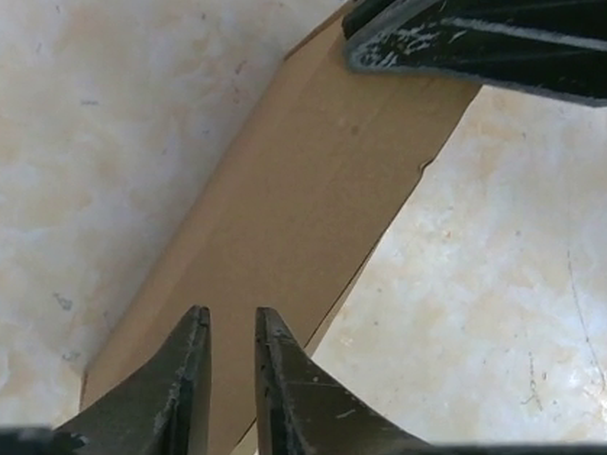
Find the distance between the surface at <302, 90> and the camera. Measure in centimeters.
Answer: Looks like 20.8 centimeters.
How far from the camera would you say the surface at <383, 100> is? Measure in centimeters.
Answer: Roughly 20.3 centimeters from the viewpoint.
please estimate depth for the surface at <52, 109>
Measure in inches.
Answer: About 10.7 inches.
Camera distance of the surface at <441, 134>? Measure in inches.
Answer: 7.8 inches from the camera.
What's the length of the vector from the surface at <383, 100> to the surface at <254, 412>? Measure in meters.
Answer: 0.104 meters or so.
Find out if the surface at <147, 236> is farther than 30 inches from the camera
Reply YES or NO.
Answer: NO
